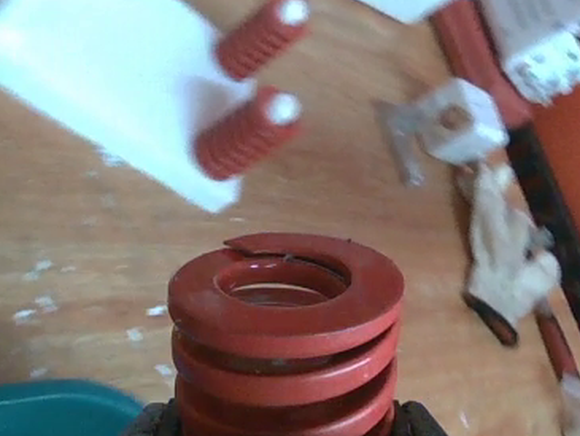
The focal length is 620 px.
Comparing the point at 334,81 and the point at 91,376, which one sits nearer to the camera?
the point at 91,376

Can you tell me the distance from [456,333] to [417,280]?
53 mm

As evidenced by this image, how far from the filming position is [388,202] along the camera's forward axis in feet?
1.59

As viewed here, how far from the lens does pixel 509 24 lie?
69.4 centimetres

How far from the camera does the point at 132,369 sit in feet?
0.87

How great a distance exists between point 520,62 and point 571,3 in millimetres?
77

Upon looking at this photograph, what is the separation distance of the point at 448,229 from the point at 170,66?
0.30 m

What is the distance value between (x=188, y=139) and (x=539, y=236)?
1.375 ft

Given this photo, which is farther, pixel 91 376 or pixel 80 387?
pixel 91 376

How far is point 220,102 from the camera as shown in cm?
35.8

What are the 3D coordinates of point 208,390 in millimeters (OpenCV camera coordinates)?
(-9, 19, 69)

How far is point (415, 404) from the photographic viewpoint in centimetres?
8.6

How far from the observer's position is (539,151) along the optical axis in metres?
0.77

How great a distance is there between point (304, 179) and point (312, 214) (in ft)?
0.09

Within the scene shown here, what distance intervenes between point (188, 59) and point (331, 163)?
0.14 m

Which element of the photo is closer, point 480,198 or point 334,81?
point 334,81

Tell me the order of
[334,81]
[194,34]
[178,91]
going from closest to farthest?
[178,91]
[194,34]
[334,81]

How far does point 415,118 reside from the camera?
557 millimetres

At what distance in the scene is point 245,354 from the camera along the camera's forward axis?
6.5 cm

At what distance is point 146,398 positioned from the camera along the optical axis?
0.866 feet

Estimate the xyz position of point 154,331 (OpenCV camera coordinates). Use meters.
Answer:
(-0.061, 0.051, 0.280)

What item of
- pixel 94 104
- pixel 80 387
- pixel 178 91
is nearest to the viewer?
pixel 80 387

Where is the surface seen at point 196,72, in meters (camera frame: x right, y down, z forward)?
(-0.054, -0.083, 0.354)
